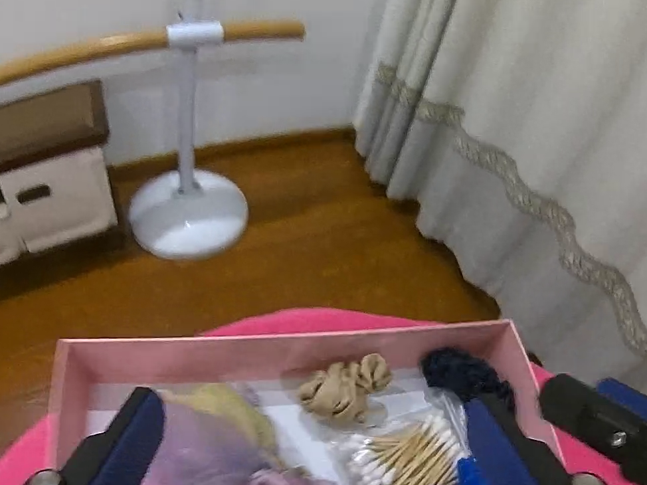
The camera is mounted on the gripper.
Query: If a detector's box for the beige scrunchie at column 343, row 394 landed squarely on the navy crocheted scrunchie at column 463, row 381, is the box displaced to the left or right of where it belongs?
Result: right
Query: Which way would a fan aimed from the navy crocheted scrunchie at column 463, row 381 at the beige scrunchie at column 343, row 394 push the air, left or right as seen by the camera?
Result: left
